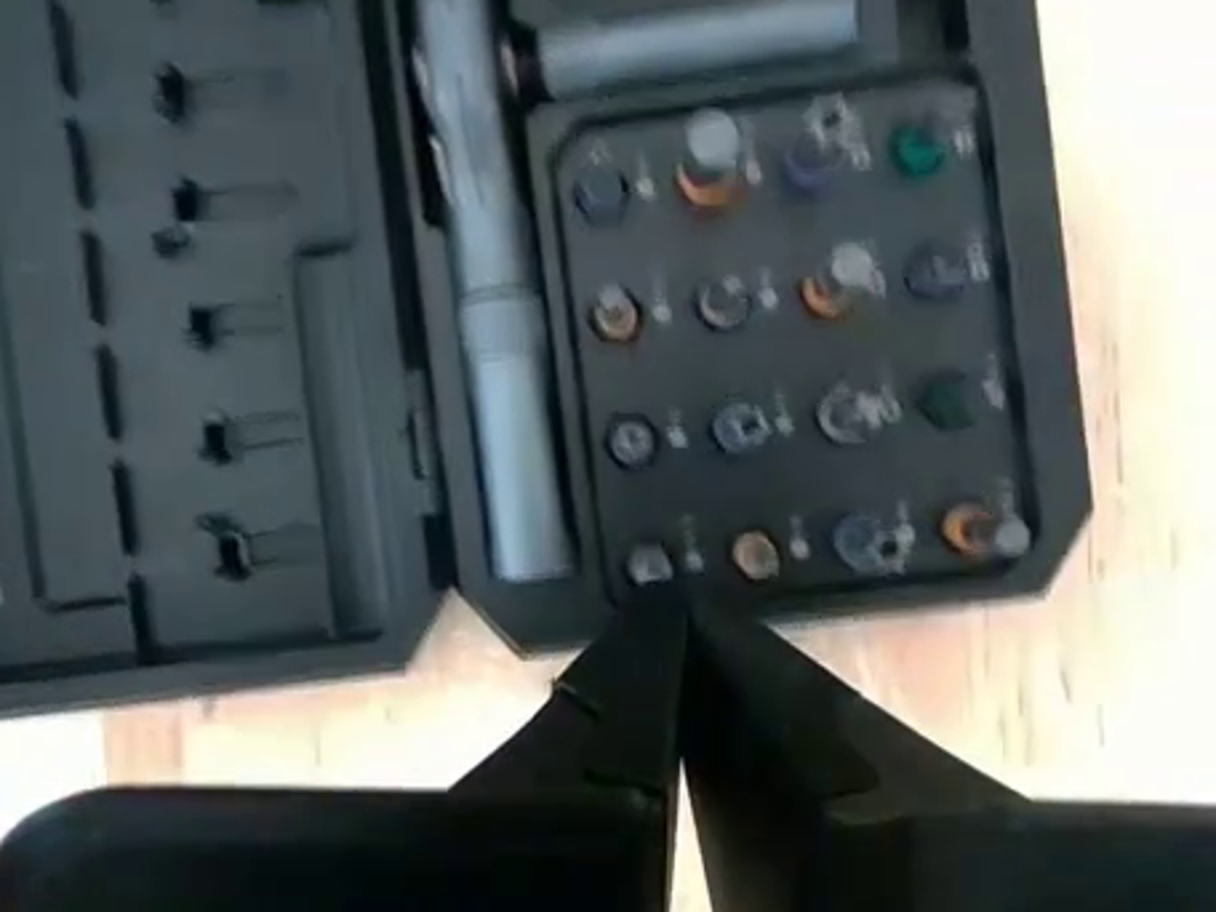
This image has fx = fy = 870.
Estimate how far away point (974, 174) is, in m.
0.119
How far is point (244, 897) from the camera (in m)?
0.037
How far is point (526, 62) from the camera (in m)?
0.124
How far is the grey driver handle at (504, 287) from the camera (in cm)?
12.8
